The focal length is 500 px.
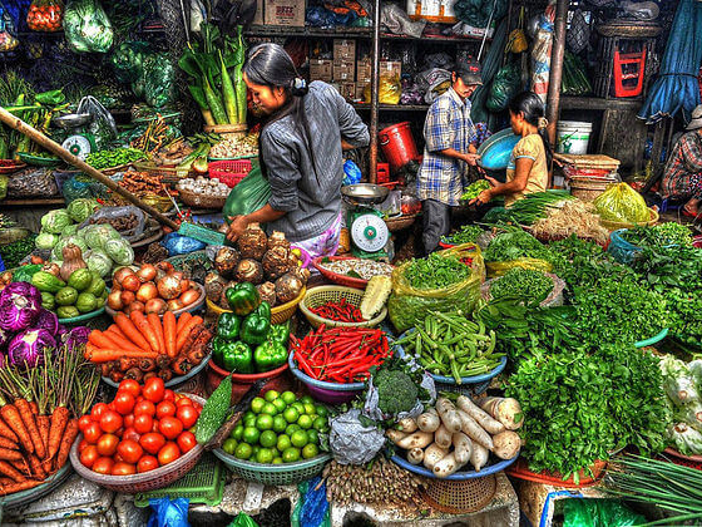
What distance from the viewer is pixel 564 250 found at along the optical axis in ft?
12.8

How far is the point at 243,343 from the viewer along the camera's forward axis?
2.74m

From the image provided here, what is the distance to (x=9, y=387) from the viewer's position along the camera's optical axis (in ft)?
8.39

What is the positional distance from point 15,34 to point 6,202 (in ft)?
7.02

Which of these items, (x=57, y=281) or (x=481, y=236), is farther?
(x=481, y=236)

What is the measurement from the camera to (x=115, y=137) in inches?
244

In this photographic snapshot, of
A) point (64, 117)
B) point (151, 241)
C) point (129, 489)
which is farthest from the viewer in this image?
point (64, 117)

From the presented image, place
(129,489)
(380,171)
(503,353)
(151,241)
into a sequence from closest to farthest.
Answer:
(129,489)
(503,353)
(151,241)
(380,171)

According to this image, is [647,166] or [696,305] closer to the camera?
[696,305]

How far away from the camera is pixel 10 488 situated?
219 centimetres

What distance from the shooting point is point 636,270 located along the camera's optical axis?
358cm

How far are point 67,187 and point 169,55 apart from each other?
2057 millimetres

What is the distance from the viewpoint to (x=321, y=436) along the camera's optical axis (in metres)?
2.39

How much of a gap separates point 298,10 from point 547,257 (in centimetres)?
473

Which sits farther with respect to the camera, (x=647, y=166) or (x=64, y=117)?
(x=647, y=166)

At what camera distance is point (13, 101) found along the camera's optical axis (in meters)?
6.36

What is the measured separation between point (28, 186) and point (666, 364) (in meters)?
6.31

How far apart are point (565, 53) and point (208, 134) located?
4989 mm

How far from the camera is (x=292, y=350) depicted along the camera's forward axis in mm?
2772

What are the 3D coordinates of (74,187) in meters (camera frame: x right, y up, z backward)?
(-3.03, 0.83, -5.56)

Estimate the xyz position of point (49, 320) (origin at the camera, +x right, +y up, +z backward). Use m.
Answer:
(-1.71, -0.32, -2.89)

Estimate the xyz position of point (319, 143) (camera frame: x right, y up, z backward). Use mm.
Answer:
(-206, 778, -3243)

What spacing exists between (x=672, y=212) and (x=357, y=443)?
673 cm
